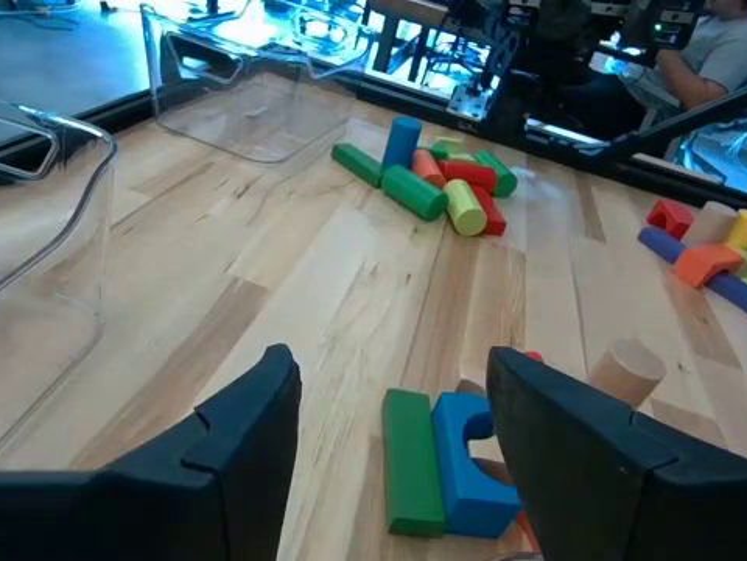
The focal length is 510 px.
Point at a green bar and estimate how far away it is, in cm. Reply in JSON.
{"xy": [416, 519], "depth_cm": 22.1}
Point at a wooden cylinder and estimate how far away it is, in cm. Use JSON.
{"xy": [627, 373], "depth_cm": 26.3}
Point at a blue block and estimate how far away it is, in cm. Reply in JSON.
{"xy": [483, 505], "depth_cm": 21.9}
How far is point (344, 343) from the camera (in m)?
0.321
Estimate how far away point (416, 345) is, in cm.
33.5
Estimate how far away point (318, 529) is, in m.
0.222
